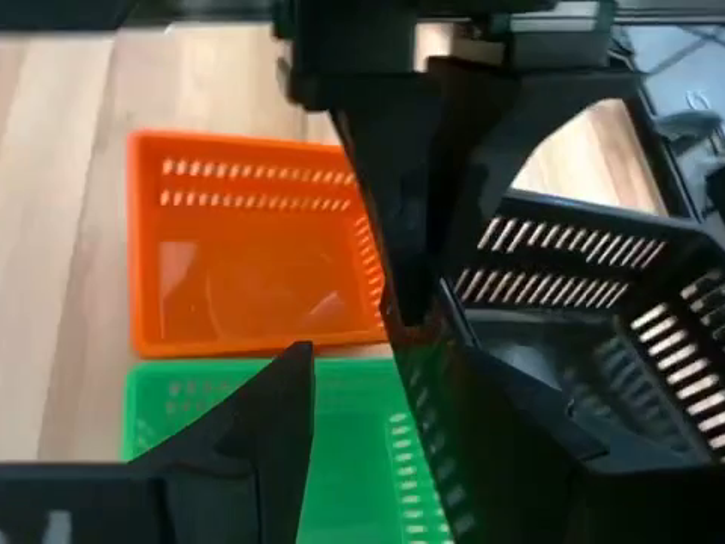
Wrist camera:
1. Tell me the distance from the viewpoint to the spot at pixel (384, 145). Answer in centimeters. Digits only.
11
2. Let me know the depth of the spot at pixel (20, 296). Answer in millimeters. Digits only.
237
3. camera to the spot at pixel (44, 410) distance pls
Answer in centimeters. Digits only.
22
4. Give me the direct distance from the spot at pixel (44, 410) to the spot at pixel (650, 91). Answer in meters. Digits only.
0.66
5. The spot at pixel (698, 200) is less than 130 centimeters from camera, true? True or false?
True
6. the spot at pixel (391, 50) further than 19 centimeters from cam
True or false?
False
